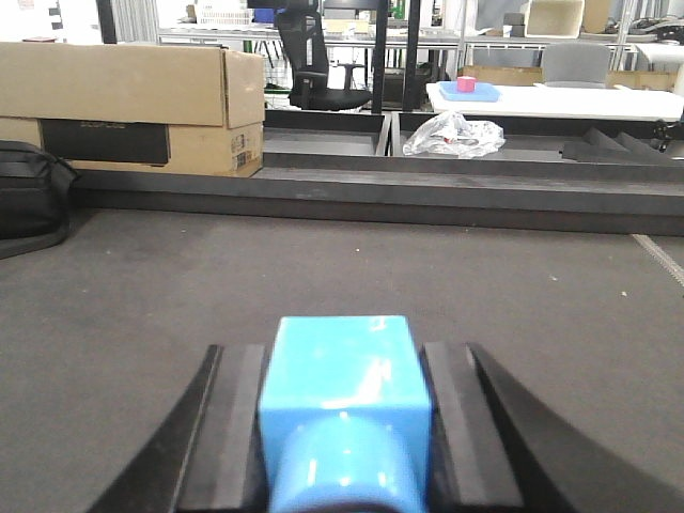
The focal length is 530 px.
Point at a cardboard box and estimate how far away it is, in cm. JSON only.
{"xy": [160, 109], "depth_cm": 91.2}
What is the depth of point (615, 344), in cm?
63.8
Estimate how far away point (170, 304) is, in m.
0.70
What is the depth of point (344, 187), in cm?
91.1
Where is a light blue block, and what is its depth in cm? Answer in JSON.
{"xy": [345, 408], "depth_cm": 8.8}
